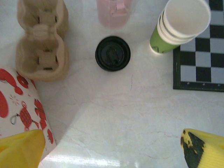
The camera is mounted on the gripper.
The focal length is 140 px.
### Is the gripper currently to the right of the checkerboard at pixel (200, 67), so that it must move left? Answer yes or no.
no

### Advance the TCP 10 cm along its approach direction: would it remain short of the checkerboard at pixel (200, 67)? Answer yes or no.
yes

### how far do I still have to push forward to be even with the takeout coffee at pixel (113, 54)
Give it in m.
0.296 m

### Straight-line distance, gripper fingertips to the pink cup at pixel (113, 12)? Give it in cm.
31.6 cm

